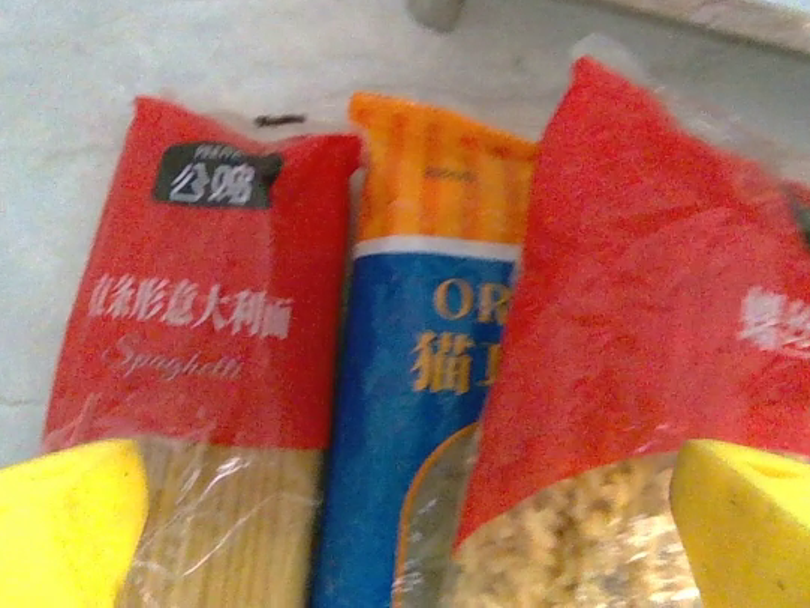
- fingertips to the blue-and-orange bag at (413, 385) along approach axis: 6.3cm
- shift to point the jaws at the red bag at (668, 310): right by 6.0cm / up by 0.1cm
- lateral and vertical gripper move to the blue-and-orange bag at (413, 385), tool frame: right by 0.2cm / down by 3.4cm
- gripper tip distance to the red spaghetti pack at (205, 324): 8.7cm
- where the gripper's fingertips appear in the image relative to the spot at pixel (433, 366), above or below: below
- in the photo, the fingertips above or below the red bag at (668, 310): below
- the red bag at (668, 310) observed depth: 13.4cm
